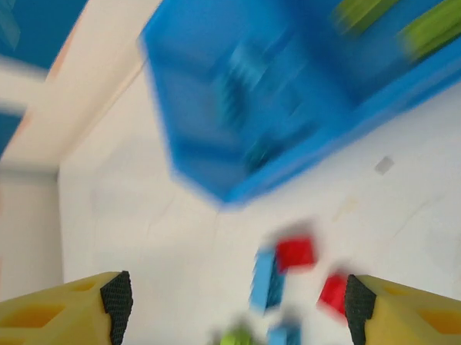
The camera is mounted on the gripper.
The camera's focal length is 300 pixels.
Q1. After a horizontal flip of the picture, which one should I tell a viewer is the rightmost, the light blue lego at 284,336 or the lime green lego at 459,13?
A1. The light blue lego.

Q2. Along the image's horizontal, which way should someone push the light blue lego at 284,336 to move it toward the lime green lego at 459,13, right or left?
A2. Right.

Q3. In a coordinate system for this image where y increases upward, would the light blue lego at 284,336 get a lower y value than the lime green lego at 459,13?
A3. Yes.

